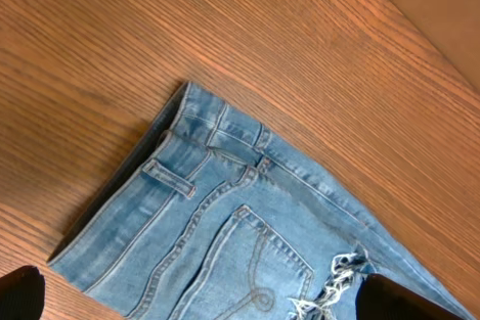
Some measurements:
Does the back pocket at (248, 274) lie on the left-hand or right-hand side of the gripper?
right
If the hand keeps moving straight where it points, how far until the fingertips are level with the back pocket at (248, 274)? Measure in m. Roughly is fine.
0.18
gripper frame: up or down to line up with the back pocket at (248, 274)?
down
